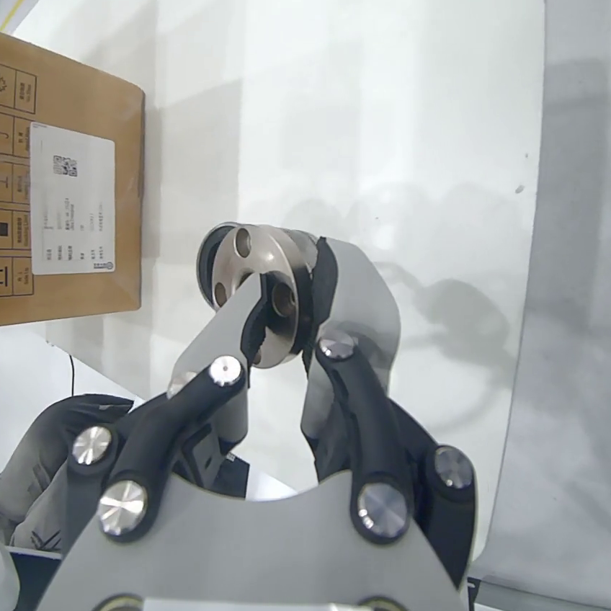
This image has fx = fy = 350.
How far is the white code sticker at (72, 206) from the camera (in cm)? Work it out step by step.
Real size: about 12.8 cm
Edge pixels: (71, 131), (74, 273)
Size in pixels = sqrt((74 - 71)^2 + (273 - 131)^2) = 142 px
Distance from the camera = focal length * real size / size in pixels = 350 * 12.8 / 142 = 31.5 cm
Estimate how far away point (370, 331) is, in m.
0.093
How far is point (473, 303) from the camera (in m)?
0.172
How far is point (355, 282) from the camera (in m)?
0.102
